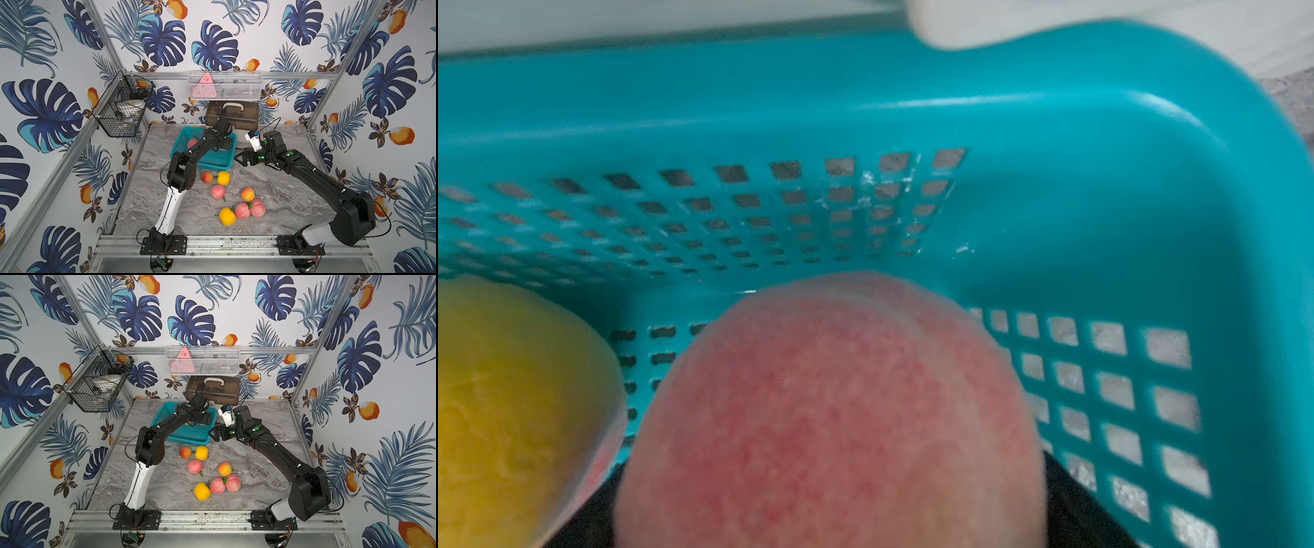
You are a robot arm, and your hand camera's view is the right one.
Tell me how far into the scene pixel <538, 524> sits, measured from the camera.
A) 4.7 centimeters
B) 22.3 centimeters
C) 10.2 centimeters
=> C) 10.2 centimeters
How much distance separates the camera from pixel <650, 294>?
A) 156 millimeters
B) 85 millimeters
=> A) 156 millimeters
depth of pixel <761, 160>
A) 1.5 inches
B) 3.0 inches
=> B) 3.0 inches
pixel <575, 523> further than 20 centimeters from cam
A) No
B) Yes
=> A) No
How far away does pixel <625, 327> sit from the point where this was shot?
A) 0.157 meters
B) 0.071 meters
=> A) 0.157 meters
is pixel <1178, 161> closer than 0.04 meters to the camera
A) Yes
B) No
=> B) No
